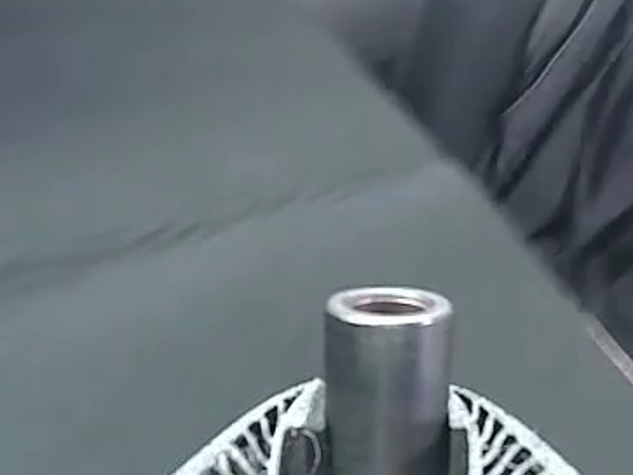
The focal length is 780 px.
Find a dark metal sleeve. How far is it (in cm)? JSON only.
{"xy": [387, 336], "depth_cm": 11.4}
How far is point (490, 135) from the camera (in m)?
0.827
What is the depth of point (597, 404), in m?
0.465
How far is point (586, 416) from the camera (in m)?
0.453
